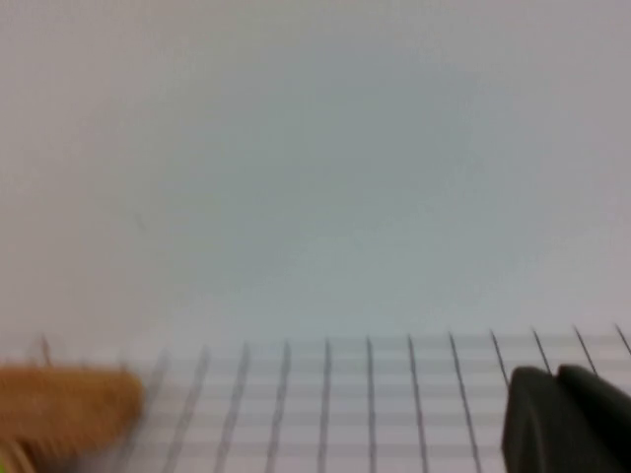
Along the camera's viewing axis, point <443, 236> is sixty-one centimetres out.
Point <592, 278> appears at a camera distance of sixty-four centimetres.
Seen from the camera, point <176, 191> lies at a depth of fifty-nine centimetres.
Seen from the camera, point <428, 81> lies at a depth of fifty-three centimetres.
